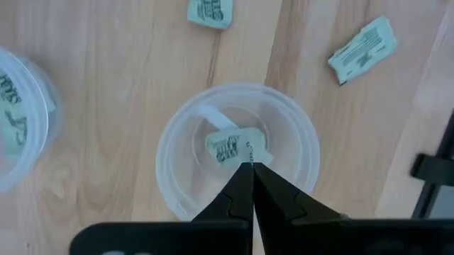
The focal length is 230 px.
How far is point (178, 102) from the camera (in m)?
0.182
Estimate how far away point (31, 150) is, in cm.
13.3
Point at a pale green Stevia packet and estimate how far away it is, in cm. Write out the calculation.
Location: (210, 13)
Endpoints: (187, 14), (232, 14)
Size in pixels = 232 - 187 = 45 px
Physical size ~ 3.3 cm
Depth = focal length * physical size / size in pixels = 230 * 3.3 / 45 = 16.9 cm
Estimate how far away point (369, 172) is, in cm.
21.2
